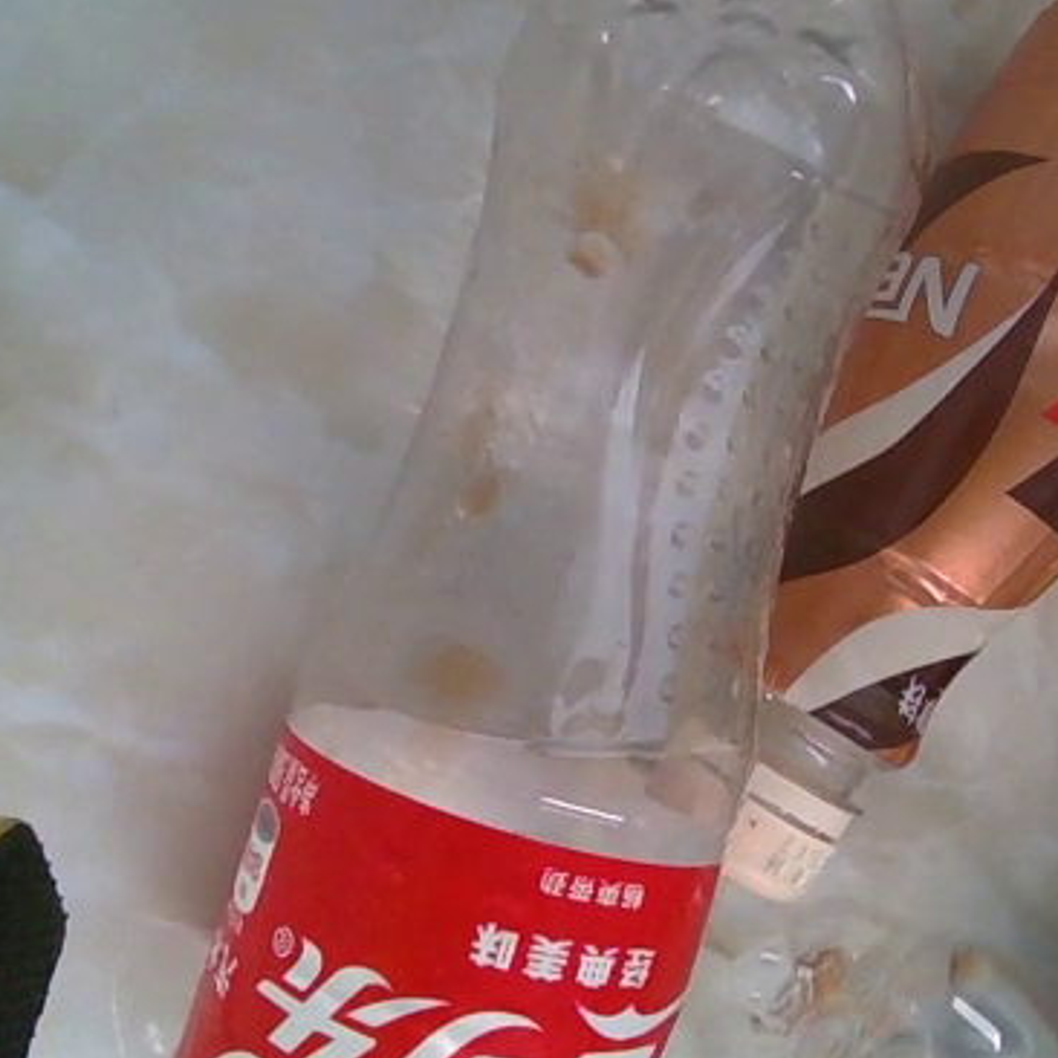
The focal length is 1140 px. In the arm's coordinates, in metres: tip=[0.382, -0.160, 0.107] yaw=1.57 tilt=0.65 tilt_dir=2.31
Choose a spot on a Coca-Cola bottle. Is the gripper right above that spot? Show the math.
Coca-Cola bottle: pixel (452, 966)
Where the gripper would land: (444, 764)
Offset right in the picture ≈ 0.000 m
Offset up in the picture ≈ -0.022 m
Picture right, in the arm's axes = (cos(yaw), sin(yaw)) = (cos(1.57), sin(1.57)) = (0.001, 1.000)
Picture up, in the arm's axes = (-sin(yaw), cos(yaw)) = (-1.000, 0.001)
Move = offset right · picture right + offset up · picture up = 0.000 · (0.001, 1.000) + (-0.022) · (-1.000, 0.001) = (0.022, 0.000) m
Goal = tip + move = (0.382, -0.160) + (0.022, 0.000) = (0.404, -0.160) m
Length of the move = √(0.022² + 0.000²) = 0.022 m
Lined up (within 0.02 m)? 0.022 ≥ 0.02, so no
